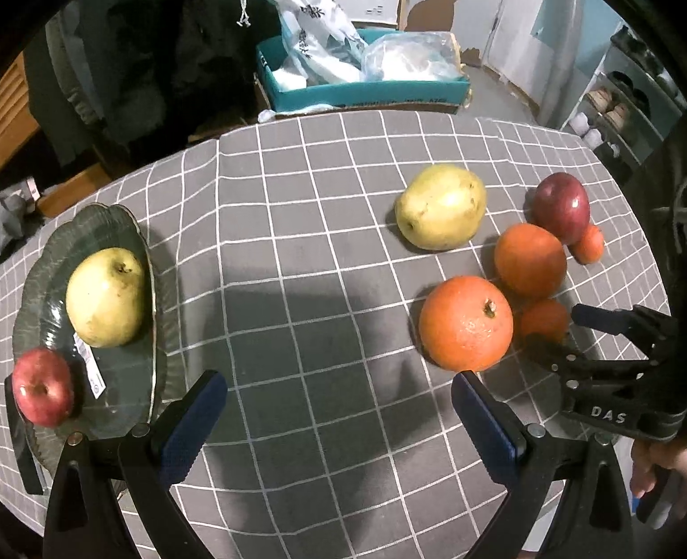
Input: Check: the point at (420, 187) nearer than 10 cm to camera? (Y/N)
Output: N
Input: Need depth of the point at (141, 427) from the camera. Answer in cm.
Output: approximately 5.8 cm
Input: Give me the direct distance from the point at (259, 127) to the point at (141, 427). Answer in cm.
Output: approximately 25.4 cm
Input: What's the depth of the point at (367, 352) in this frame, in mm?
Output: approximately 170 mm
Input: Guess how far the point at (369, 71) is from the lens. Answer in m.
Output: approximately 0.366 m
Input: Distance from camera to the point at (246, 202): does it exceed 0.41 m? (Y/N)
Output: N
